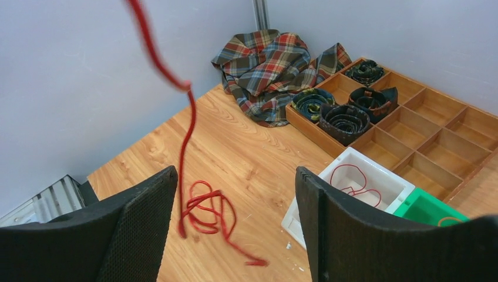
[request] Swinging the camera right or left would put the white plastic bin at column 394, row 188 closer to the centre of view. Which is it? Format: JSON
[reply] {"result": "right"}
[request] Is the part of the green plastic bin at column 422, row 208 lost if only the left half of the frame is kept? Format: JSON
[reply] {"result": "yes"}
